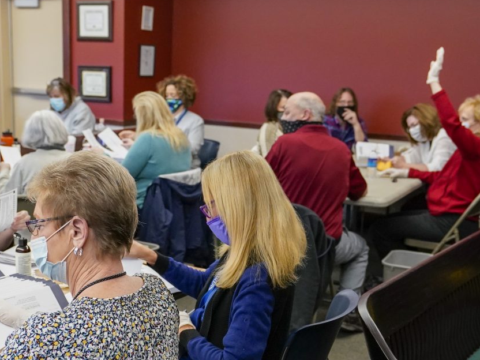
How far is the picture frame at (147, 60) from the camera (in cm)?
758.2
